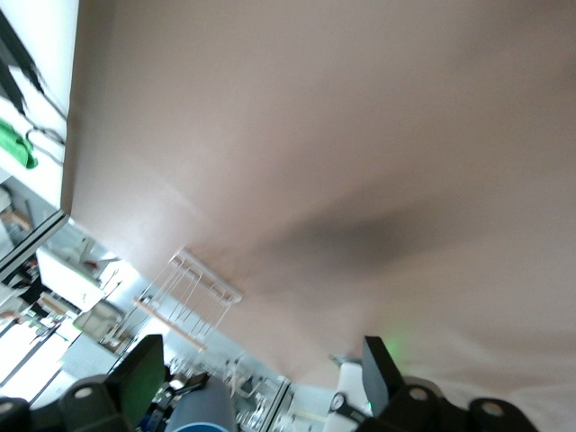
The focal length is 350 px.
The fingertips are 30 cm off the table.
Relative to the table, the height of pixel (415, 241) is 0 cm.
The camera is 34 cm above the table.
